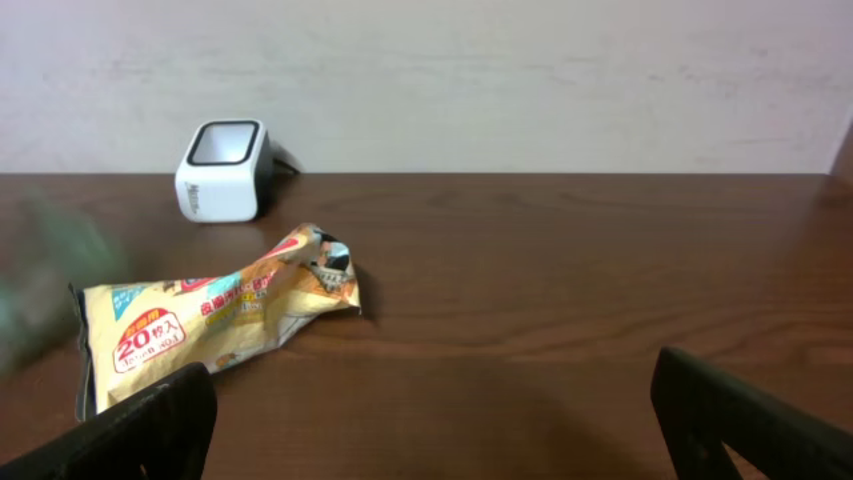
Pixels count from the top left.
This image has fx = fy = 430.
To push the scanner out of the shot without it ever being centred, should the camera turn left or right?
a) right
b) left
a)
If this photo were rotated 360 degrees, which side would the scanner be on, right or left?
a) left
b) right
a)
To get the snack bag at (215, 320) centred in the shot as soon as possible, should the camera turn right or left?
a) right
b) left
b)
